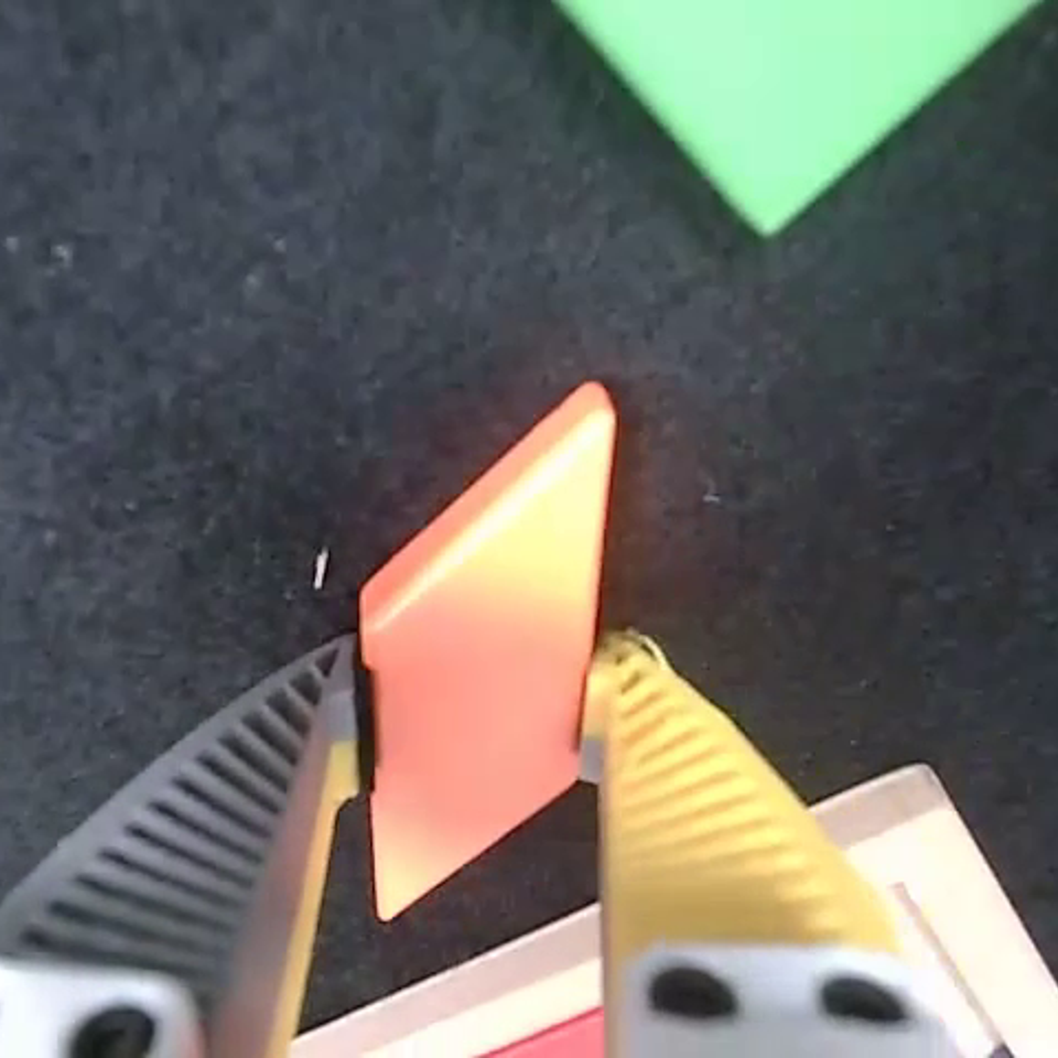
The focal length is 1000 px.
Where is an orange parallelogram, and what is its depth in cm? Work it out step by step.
Location: (479, 616)
Endpoints: (360, 638), (590, 661)
Size in pixels = √((590 − 360)² + (661 − 638)²) = 231 px
Physical size ≈ 2.5 cm
Distance = focal length × physical size ÷ size in pixels = 1000 × 2.5 ÷ 231 = 10.8 cm
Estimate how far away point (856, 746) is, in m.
0.114
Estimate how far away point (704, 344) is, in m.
0.092
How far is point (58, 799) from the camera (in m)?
0.123
